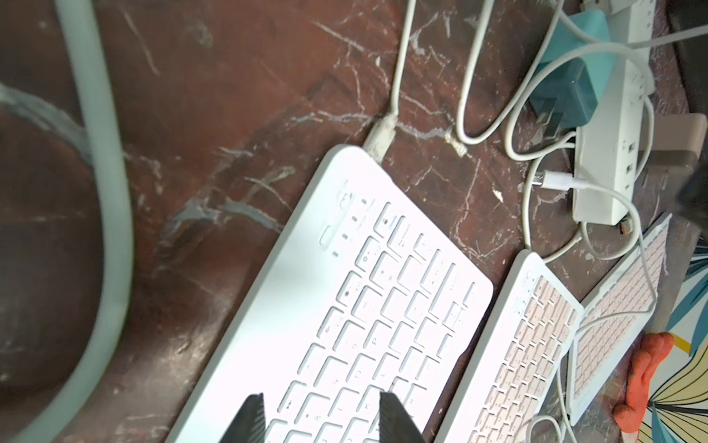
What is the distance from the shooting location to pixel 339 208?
12.9 centimetres

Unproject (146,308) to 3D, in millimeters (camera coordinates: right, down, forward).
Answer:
(-67, 26, 96)

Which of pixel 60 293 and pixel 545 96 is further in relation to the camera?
pixel 545 96

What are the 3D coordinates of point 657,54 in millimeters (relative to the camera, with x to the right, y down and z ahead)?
(274, -142, 325)

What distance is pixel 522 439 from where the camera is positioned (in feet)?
0.983

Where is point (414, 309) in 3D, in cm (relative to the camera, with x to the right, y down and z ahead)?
(3.1, 4.4, 17.2)

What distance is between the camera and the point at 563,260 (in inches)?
11.54

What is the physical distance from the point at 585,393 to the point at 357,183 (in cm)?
41.2

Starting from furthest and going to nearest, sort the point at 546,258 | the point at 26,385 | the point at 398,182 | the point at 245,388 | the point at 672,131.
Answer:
the point at 672,131
the point at 546,258
the point at 398,182
the point at 245,388
the point at 26,385

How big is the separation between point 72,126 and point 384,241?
11.9 centimetres

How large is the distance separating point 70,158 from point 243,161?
4.8 cm

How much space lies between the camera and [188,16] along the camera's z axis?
90mm

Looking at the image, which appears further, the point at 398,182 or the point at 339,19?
the point at 398,182

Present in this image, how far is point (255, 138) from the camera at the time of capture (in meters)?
0.108

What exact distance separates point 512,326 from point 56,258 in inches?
10.28

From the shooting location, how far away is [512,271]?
23.3cm

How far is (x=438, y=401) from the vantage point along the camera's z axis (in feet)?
0.714

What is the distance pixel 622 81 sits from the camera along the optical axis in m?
0.223

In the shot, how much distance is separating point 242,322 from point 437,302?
0.114 meters

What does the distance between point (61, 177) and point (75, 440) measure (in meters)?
0.076

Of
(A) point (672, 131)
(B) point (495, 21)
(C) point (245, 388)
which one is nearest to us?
(C) point (245, 388)

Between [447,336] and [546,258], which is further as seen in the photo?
[546,258]

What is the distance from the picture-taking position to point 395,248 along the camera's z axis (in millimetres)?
154
